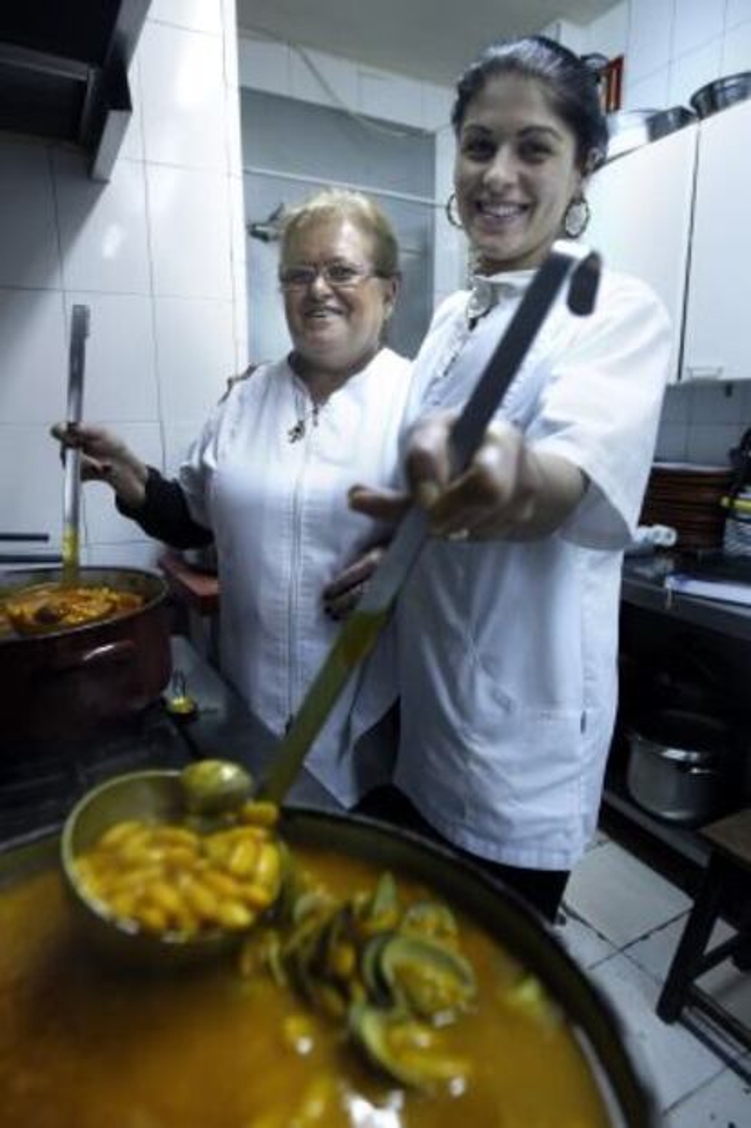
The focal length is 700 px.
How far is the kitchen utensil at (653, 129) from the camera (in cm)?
211.9
